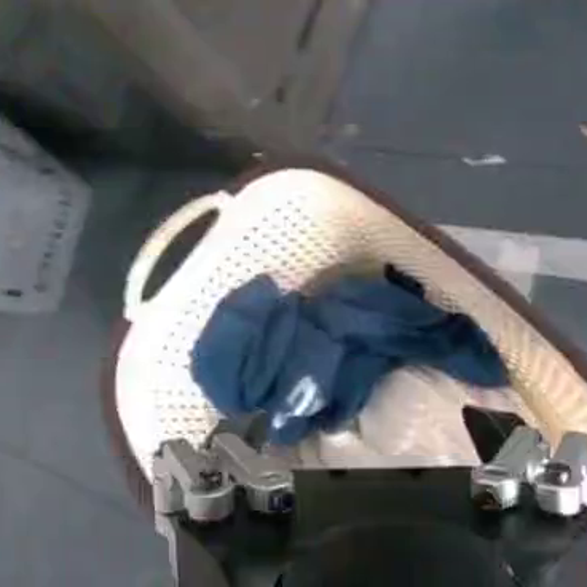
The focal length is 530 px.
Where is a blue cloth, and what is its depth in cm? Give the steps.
Position in the image: (294, 354)
Opposite edges: (196, 381), (445, 312)
Size in the image = sqrt((445 - 196)^2 + (381 - 312)^2) = 258 px
Actual size ≈ 22.6 cm
Depth = focal length * actual size / size in the image = 530 * 22.6 / 258 = 46.4 cm
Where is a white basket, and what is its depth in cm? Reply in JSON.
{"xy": [302, 228], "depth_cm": 46.6}
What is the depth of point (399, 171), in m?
0.557
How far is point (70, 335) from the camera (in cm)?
72.6
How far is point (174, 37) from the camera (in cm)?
44.2
